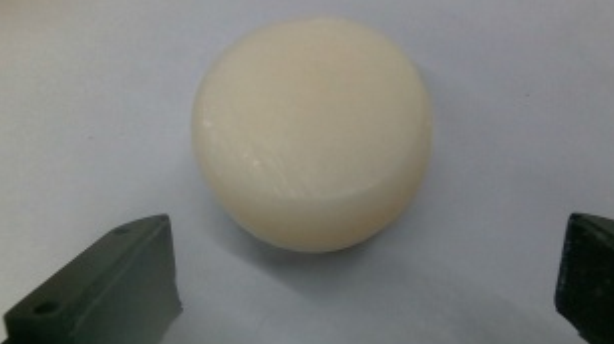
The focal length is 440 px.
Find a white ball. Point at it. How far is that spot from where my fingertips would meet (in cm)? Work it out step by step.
Where the fingertips would meet: pixel (362, 230), depth ≈ 11.2 cm
White ball: pixel (311, 119), depth ≈ 11.2 cm
Ahead = object depth − fingertip depth = 11.2 − 11.2 = 0.0 cm
Right of the fingertips ≈ -1.3 cm
Down from the fingertips ≈ -2.8 cm
Distance = √(ahead² + right² + down²) = √(0.0² + (-1.3)² + (-2.8)²) = 3.1 cm
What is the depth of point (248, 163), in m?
0.110
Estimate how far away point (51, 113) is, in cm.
15.9
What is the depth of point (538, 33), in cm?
16.2
